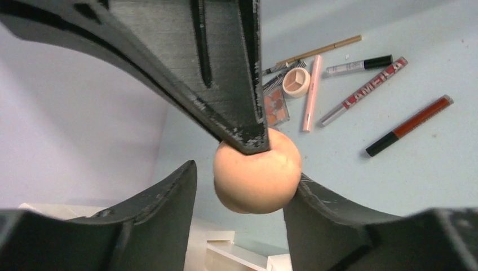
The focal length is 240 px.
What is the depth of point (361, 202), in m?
0.307
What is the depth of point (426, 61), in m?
0.302
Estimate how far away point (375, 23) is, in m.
0.360
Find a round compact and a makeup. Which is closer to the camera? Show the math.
Round compact: pixel (296, 82), depth ≈ 41.3 cm
Makeup: pixel (443, 101), depth ≈ 27.1 cm
Compare the depths: 27.1 < 41.3
Answer: makeup
